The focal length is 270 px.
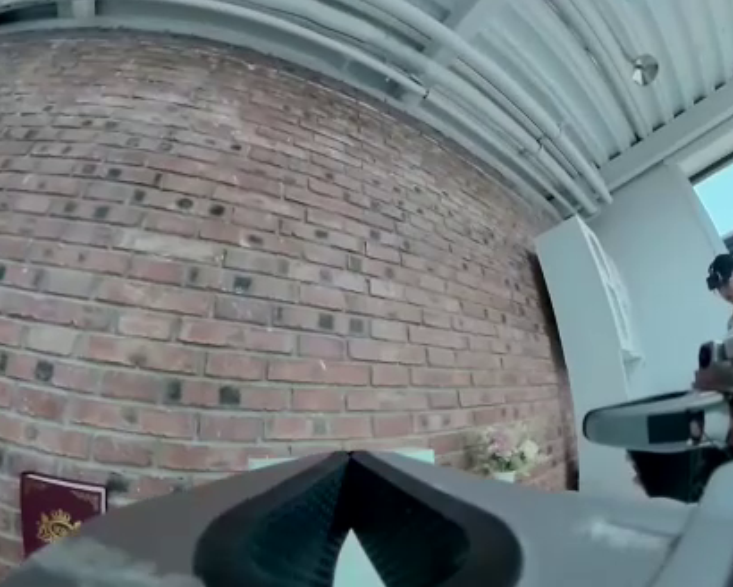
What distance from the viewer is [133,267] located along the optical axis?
0.431 metres

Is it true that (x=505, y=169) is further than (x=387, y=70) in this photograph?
Yes

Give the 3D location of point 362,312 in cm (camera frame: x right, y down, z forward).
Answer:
(-1.1, 4.7, 67.0)

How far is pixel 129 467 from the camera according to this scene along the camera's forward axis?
302mm

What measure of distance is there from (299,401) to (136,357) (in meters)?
0.327

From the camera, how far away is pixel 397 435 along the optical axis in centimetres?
58.6

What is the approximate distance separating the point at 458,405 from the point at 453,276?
0.427 metres

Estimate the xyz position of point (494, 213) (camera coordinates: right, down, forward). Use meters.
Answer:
(0.658, -0.412, 1.314)

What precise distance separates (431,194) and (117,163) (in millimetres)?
1051

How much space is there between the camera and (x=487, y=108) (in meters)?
1.228

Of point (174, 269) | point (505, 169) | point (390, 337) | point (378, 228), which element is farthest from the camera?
point (505, 169)

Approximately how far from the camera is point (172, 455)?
35.1cm

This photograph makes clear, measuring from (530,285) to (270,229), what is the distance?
1.196 metres

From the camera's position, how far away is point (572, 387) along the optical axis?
970 millimetres

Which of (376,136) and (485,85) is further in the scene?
(485,85)

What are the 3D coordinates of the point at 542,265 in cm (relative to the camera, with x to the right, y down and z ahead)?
(87.5, -14.6, 123.1)

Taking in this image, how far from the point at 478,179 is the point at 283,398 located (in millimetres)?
1453

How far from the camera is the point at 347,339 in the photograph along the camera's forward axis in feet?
2.036

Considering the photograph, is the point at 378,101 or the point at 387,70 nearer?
the point at 387,70

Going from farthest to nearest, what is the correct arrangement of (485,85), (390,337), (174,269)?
(485,85)
(390,337)
(174,269)

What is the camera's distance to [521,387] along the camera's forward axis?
0.898 m

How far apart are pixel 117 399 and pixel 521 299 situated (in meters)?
1.373

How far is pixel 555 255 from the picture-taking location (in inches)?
46.18
